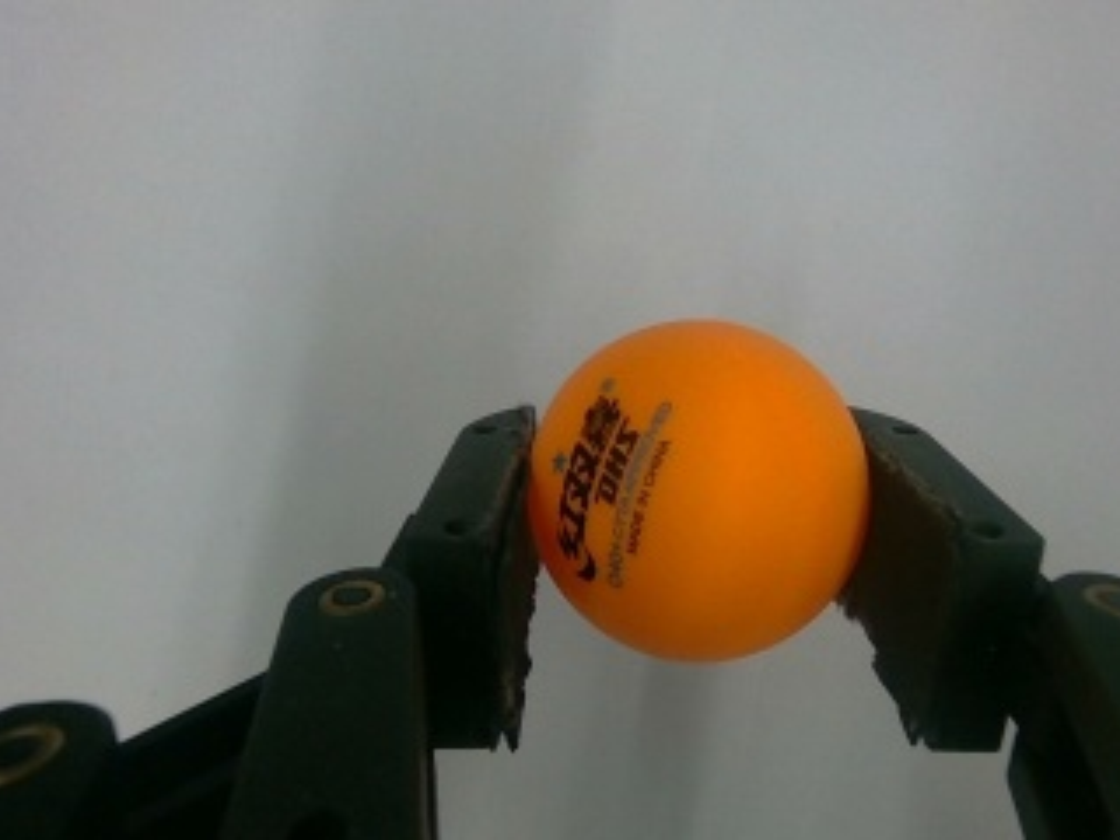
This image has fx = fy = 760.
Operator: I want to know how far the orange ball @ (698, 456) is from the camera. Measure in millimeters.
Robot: Roughly 71 mm from the viewpoint.
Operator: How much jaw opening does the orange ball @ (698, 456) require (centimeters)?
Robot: 3.6 cm or so.
